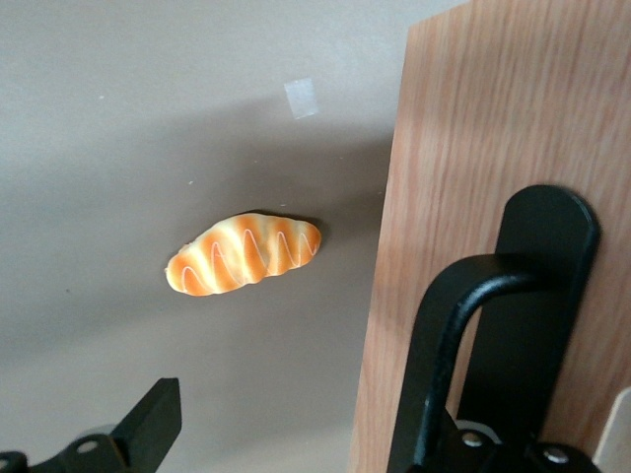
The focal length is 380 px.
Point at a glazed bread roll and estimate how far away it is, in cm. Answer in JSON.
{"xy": [244, 254], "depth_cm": 31.6}
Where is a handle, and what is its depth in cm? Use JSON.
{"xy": [463, 325], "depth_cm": 10.3}
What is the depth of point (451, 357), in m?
0.105
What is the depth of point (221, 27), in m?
0.296
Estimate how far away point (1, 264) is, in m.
0.300
